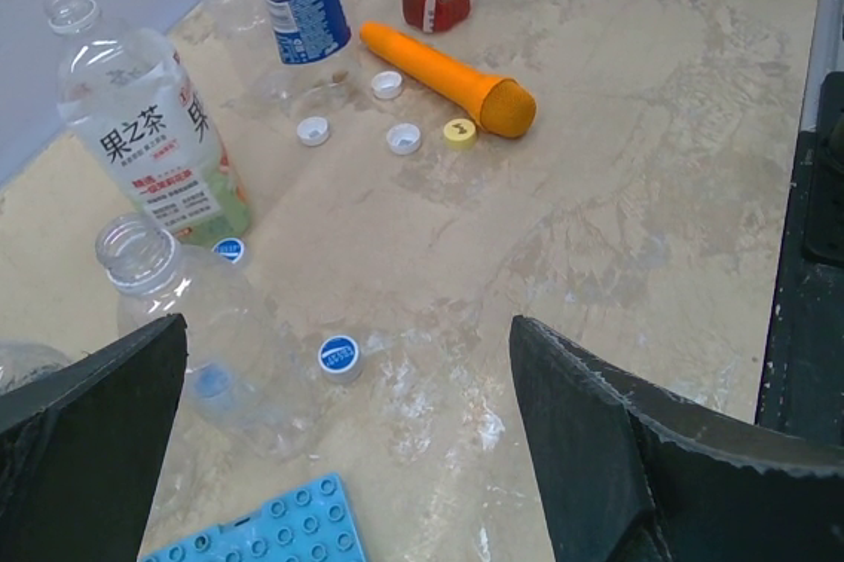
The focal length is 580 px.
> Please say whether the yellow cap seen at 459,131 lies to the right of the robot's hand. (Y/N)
Y
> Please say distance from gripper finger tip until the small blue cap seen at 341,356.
10.2 inches
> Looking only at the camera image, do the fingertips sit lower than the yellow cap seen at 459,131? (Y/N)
Y
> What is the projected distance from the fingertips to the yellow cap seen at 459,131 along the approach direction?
13.1 inches
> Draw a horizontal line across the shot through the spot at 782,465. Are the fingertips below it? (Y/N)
N
